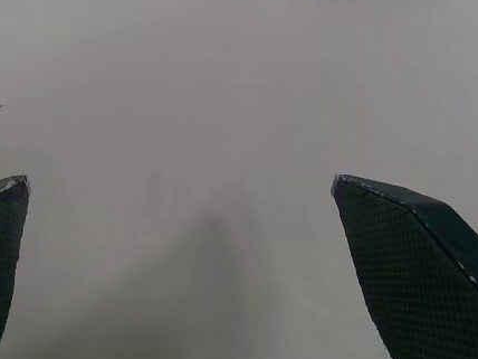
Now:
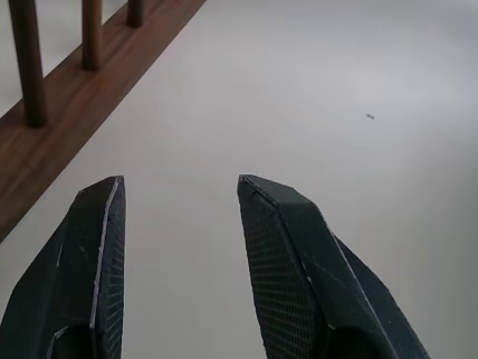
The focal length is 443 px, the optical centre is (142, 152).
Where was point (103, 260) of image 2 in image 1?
on the gripper
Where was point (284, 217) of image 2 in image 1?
on the gripper
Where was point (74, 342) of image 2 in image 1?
on the gripper
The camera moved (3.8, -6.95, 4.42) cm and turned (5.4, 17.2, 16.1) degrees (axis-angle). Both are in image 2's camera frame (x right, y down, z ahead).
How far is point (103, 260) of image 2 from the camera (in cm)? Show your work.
Match in image 1: it moves with the camera, so can't triangulate
Estimated depth ≈ 6.8 cm
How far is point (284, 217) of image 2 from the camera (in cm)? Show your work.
Match in image 1: it moves with the camera, so can't triangulate
Estimated depth ≈ 7.3 cm
